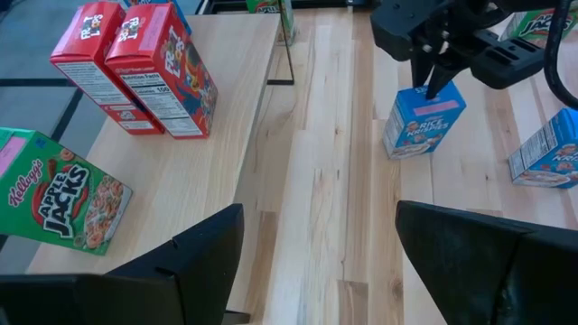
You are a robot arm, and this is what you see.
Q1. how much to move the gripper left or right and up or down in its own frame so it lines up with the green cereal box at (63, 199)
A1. left 19.9 centimeters and down 5.2 centimeters

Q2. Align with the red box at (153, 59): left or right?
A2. left

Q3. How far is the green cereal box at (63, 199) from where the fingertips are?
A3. 23.7 centimeters

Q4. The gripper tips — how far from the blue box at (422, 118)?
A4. 30.3 centimeters

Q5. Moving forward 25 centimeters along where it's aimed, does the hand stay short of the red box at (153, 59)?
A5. no

